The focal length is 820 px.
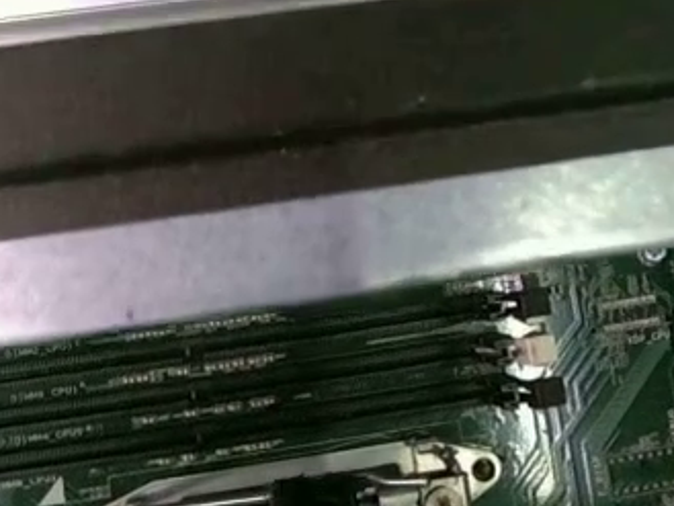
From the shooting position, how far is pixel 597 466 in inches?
8.31

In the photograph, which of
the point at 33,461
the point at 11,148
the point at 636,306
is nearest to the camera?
the point at 11,148

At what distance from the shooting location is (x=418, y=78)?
0.051 meters

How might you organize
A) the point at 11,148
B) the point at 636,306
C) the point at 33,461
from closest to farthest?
the point at 11,148
the point at 33,461
the point at 636,306

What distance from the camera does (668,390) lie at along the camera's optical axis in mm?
215

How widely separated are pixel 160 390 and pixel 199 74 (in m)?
0.155

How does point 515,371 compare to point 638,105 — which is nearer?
point 638,105

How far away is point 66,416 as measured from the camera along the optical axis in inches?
7.50

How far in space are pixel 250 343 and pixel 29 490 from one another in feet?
0.205

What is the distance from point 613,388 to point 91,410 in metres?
0.129

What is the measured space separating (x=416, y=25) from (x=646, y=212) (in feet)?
0.064

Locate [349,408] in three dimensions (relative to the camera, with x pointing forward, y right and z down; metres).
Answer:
(0.200, 0.003, 0.037)

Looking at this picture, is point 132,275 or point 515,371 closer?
point 132,275

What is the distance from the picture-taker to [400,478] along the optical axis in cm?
19.9

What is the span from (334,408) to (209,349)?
3.3cm

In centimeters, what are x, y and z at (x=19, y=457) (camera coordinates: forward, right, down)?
(18.9, -7.5, 4.8)

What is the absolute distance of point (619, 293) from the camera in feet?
0.700

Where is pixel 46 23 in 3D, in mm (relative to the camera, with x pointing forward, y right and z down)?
(210, -79, -62)

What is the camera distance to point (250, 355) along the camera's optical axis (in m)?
0.197

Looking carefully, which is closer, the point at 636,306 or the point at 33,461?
the point at 33,461

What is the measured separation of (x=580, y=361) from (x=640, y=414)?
2.0 centimetres

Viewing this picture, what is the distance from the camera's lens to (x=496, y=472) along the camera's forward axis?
0.677 feet

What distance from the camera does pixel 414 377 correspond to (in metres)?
0.203
